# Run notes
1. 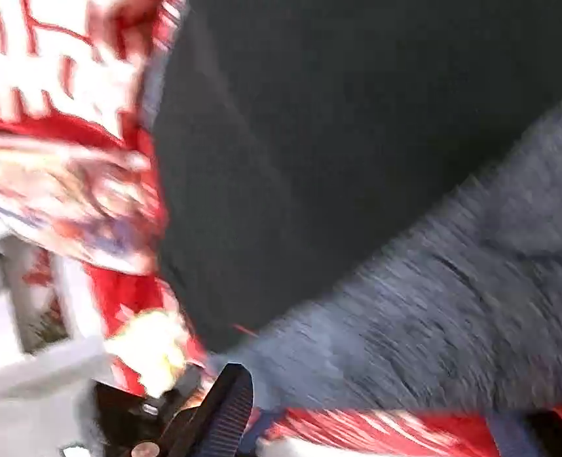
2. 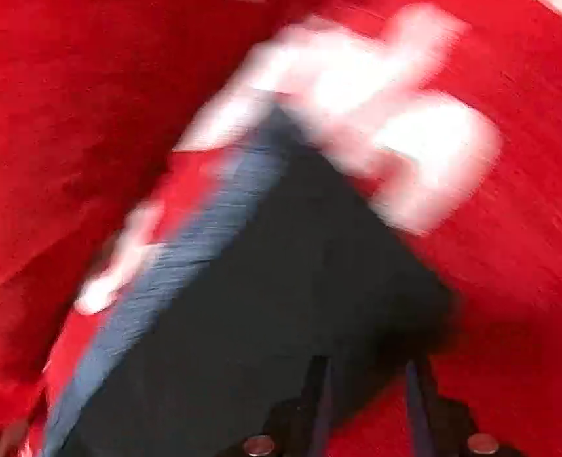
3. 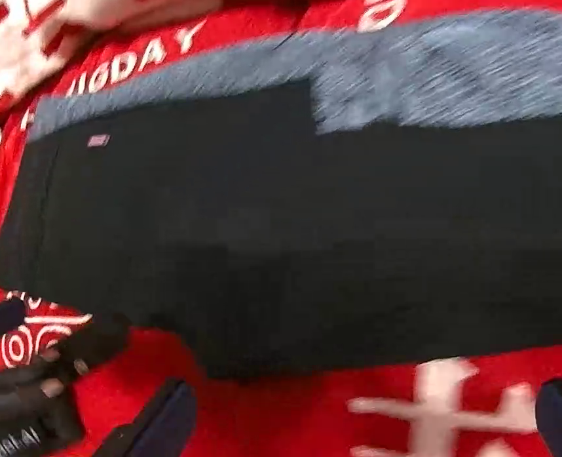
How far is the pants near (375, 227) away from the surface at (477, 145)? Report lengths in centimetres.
roughly 6.5 centimeters
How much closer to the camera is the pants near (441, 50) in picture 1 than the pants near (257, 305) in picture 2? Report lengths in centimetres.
13.4 centimeters
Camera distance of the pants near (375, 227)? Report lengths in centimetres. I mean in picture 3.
roughly 19.1 centimeters
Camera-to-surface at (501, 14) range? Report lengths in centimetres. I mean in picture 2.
roughly 15.5 centimeters
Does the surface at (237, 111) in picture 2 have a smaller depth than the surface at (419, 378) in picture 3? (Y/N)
N
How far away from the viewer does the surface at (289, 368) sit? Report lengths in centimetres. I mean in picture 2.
roughly 18.7 centimeters
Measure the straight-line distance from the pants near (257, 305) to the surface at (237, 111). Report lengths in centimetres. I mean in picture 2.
roughly 12.6 centimeters
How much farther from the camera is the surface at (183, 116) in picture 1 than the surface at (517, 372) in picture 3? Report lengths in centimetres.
10.9 centimeters
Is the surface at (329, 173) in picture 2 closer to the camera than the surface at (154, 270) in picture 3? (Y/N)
Y
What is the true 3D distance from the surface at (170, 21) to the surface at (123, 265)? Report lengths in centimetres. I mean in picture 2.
roughly 20.1 centimeters
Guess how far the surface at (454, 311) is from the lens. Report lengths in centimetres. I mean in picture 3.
roughly 16.4 centimeters
